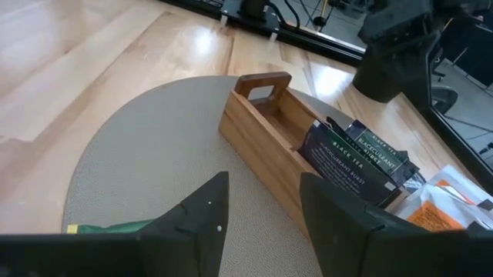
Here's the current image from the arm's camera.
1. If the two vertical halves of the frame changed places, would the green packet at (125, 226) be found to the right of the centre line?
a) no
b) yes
b
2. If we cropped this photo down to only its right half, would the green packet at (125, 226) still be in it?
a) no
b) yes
a
